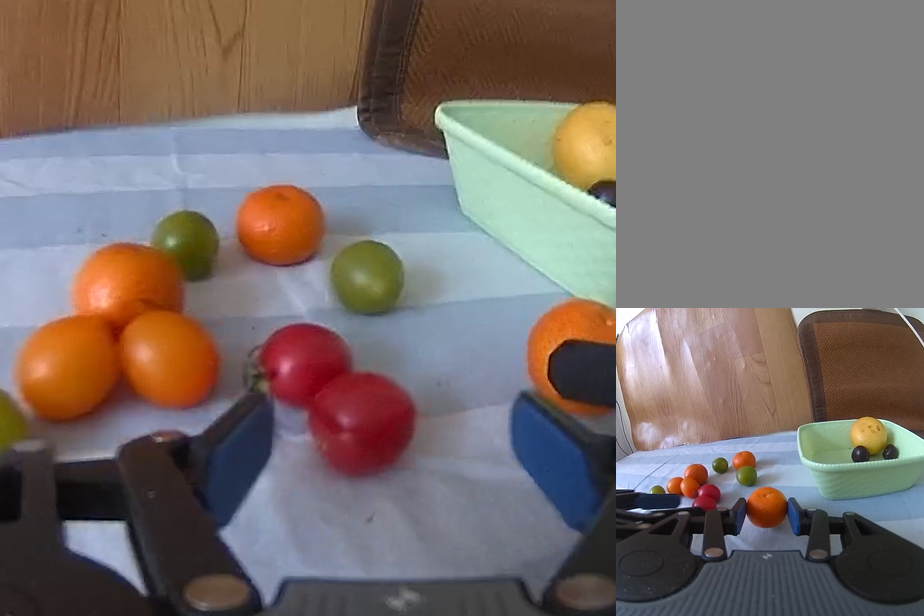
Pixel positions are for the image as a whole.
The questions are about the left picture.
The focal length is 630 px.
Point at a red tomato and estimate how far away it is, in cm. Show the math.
Position in the image: (362, 421)
Edges: (323, 460), (398, 386)
Size in the image = √((398 − 323)² + (460 − 386)²) = 105 px
Physical size ≈ 3.0 cm
Depth = focal length × physical size ÷ size in the image = 630 × 3.0 ÷ 105 = 18.0 cm
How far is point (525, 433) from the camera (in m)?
0.130
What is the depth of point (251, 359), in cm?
21.0
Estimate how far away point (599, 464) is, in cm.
9.9
